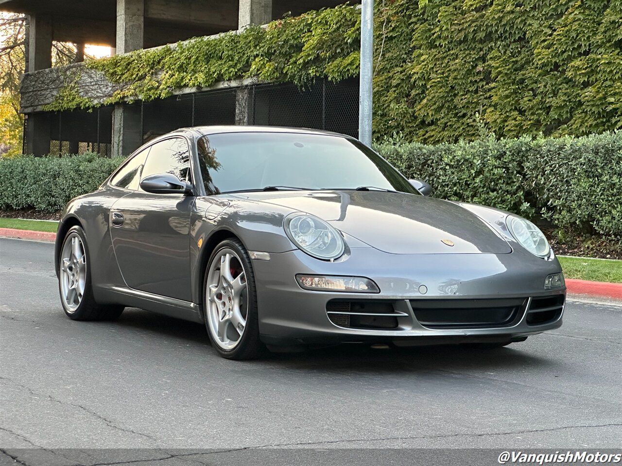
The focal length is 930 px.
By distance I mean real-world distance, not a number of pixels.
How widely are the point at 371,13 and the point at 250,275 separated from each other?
10.2 metres

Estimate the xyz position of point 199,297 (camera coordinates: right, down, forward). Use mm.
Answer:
(-697, 403, 5789)

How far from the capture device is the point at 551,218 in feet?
46.4

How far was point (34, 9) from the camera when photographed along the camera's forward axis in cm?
3547

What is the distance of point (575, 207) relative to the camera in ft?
43.4

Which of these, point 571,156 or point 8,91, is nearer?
point 571,156

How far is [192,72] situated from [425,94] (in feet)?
30.1

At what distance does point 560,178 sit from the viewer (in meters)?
13.4

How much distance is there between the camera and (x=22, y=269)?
11.3 metres

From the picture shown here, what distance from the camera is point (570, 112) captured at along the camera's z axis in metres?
15.5

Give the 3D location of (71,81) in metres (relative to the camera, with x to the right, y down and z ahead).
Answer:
(-8.13, -5.16, 31.44)

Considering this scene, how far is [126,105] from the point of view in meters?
29.1

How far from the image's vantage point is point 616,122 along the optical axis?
14711 mm

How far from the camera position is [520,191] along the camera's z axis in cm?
1403

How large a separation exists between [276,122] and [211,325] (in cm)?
1802

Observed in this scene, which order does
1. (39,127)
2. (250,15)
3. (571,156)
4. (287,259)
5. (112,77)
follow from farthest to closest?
1. (39,127)
2. (112,77)
3. (250,15)
4. (571,156)
5. (287,259)

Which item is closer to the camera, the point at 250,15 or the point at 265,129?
the point at 265,129

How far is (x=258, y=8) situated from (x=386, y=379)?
19995 millimetres

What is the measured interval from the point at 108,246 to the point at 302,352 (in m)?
1.86

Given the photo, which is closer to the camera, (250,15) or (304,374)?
(304,374)

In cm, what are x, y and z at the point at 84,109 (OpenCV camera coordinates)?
(-775, -421, 3167)

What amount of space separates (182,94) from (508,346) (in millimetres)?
20951

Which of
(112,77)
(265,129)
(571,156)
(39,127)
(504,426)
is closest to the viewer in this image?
(504,426)
